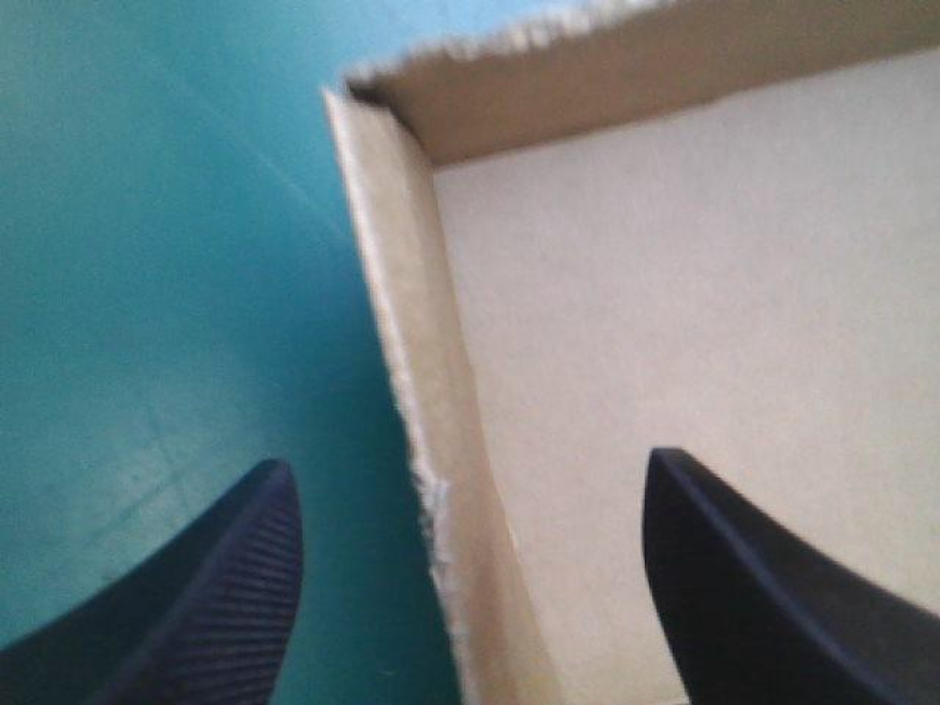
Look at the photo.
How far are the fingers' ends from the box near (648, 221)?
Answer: ~11.9 cm.
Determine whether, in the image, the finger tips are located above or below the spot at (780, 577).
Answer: Above.
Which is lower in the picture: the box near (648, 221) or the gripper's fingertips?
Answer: The gripper's fingertips.
